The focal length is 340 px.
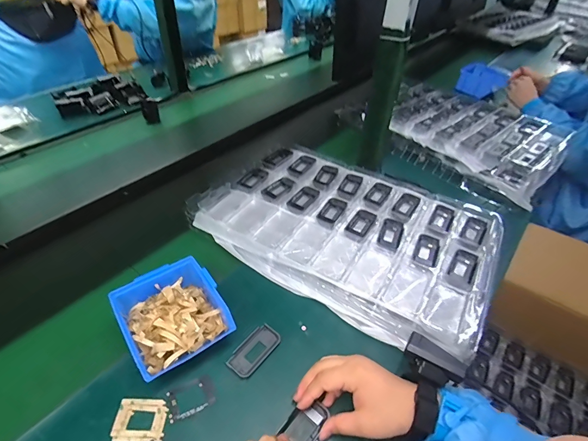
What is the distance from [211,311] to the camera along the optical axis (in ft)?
1.515

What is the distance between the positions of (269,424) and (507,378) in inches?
26.53

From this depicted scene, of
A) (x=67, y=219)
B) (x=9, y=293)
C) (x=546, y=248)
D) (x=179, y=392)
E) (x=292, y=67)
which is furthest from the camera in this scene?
(x=292, y=67)

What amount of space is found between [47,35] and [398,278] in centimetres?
141.6

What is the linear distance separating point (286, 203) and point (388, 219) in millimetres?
188

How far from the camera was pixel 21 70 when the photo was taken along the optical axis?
1.165 metres

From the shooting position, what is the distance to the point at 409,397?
37.3cm

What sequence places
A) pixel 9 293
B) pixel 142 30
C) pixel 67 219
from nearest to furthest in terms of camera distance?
pixel 9 293 < pixel 67 219 < pixel 142 30

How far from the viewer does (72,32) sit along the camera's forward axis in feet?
4.098

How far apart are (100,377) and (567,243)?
927mm

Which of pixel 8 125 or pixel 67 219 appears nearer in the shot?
pixel 67 219

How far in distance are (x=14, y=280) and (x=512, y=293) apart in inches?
41.06

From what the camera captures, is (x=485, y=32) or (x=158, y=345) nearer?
(x=158, y=345)

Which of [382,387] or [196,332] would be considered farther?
[196,332]

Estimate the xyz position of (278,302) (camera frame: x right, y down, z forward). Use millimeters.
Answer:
(-24, 126, 519)

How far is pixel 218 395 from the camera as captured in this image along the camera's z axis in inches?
16.46

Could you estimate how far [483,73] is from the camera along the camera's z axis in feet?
3.726

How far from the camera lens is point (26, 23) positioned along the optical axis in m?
1.117

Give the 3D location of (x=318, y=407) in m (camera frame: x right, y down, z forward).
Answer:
(0.030, 0.228, 0.408)

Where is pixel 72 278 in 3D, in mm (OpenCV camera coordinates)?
(-451, 118, 683)

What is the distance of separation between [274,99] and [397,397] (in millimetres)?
1086

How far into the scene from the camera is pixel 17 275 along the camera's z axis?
2.013 ft

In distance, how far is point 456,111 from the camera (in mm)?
910
